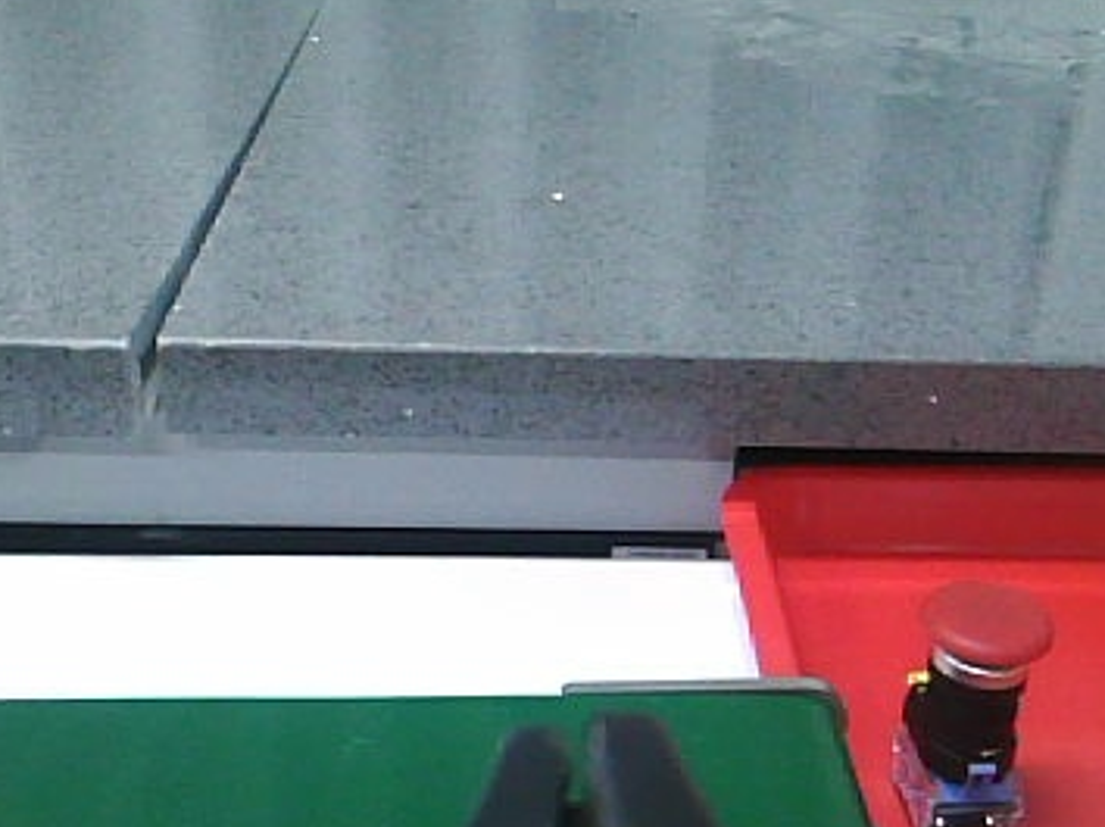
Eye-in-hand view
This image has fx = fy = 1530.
Operator: What's the red button at (978, 622)'s width (millimetres)? Just the number.
Robot: 38
